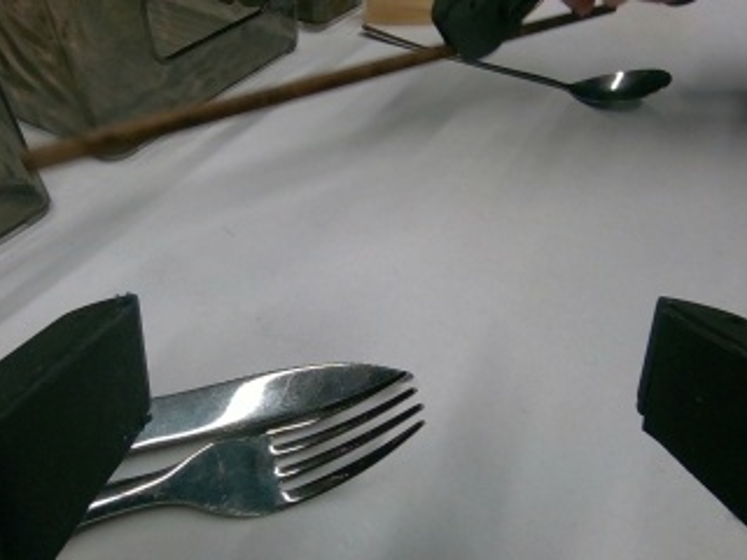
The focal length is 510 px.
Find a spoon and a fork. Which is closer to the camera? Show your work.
Spoon: pixel (610, 89), depth ≈ 28.3 cm
Fork: pixel (232, 479), depth ≈ 13.3 cm
Comparison: 13.3 < 28.3
Answer: fork
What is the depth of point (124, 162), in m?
0.22
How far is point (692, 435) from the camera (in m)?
0.08
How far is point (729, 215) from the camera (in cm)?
22.9
